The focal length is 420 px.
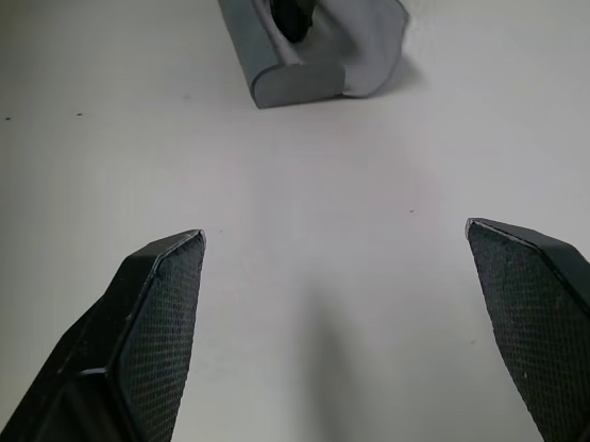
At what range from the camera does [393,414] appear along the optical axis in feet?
0.484

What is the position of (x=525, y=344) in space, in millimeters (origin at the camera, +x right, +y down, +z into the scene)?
(43, 23, 78)

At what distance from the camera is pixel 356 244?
193mm

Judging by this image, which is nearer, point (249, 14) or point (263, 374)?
point (263, 374)

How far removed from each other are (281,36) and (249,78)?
0.031 m

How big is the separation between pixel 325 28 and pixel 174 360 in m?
0.246

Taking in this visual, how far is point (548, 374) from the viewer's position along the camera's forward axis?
71mm

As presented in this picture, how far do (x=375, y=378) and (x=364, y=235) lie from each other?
66 mm

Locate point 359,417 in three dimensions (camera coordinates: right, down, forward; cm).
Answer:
(2.3, 6.9, 14.8)

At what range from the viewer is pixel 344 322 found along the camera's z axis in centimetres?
17.0

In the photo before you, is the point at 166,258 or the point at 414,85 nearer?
the point at 166,258

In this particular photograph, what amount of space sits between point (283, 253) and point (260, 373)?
0.054m

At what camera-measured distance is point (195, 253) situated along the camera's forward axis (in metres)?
0.093

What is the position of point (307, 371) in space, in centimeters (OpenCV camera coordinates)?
(0.5, 5.6, 15.7)

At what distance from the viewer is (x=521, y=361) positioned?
0.262 feet

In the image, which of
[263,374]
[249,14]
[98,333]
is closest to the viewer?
[98,333]

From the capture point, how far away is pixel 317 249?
0.625 ft

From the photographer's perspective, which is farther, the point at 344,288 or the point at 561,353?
the point at 344,288

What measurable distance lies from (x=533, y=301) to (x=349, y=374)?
9.5cm

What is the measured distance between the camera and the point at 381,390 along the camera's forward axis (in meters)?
0.153

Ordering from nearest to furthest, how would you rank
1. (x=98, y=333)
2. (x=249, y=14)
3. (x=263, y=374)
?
1. (x=98, y=333)
2. (x=263, y=374)
3. (x=249, y=14)

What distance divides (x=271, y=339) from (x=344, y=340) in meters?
0.029

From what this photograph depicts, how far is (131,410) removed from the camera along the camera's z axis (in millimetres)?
60
